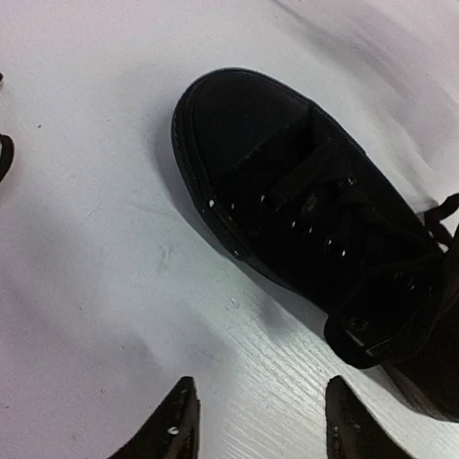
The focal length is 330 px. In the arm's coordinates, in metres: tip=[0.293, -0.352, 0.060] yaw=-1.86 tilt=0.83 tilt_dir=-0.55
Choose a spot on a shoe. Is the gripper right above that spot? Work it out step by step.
Shoe: pixel (283, 185)
Where the gripper would land: (233, 370)
Offset right in the image: about 0.010 m
Offset up in the image: about 0.075 m
Image right, in the arm's axes = (cos(yaw), sin(yaw)) = (cos(-1.86), sin(-1.86)) = (-0.285, -0.958)
Image up, in the arm's axes = (-sin(yaw), cos(yaw)) = (0.958, -0.285)
Move = offset right * image right + offset up * image up = 0.010 * (-0.285, -0.958) + 0.075 * (0.958, -0.285) = (0.069, -0.031) m
New position = tip + move = (0.293, -0.352) + (0.069, -0.031) = (0.362, -0.383) m
Length of the move = sqrt(0.069^2 + (-0.031)^2) = 0.076 m
Lined up (within 0.02 m)? 0.076 >= 0.02, so no
